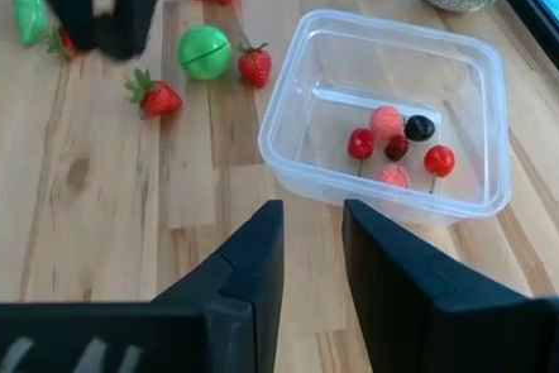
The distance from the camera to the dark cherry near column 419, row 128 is 0.353 m.
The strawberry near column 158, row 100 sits 0.354 m from the camera.
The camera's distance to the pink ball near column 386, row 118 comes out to 0.356 m.
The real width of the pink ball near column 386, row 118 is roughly 0.028 m.
